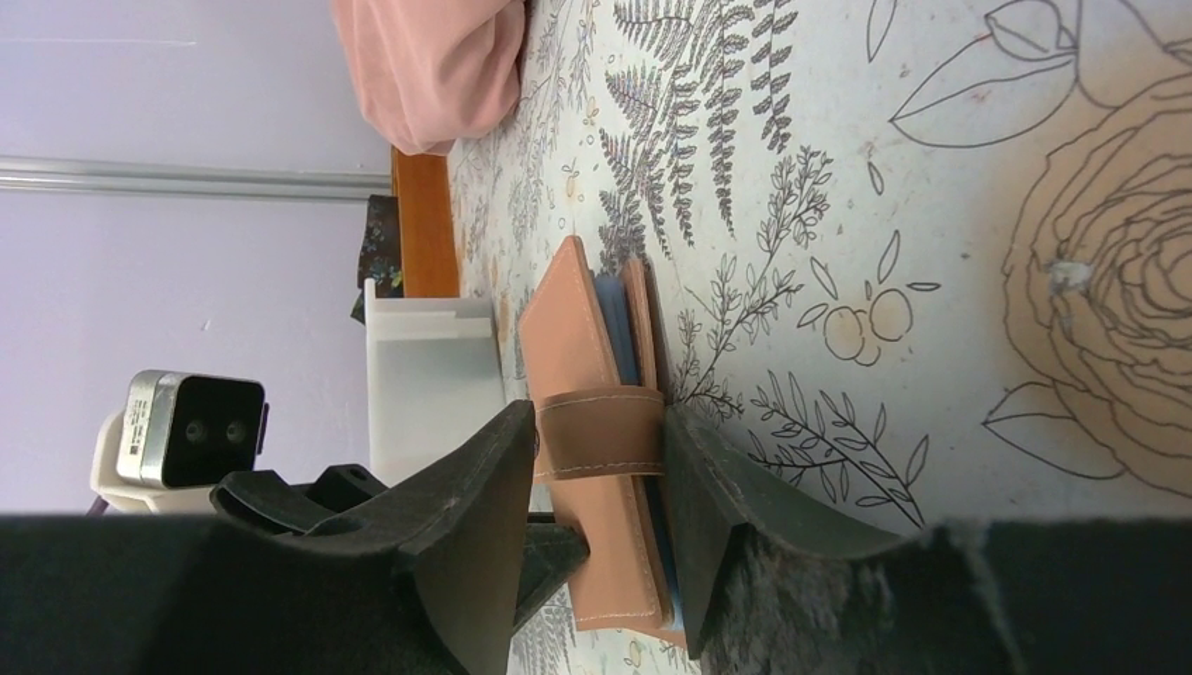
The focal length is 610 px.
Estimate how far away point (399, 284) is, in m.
0.562
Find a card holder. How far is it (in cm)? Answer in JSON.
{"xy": [598, 414], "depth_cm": 14.4}
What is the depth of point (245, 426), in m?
0.246
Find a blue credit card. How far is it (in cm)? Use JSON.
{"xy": [610, 288], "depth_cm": 17.9}
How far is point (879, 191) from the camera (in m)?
0.094
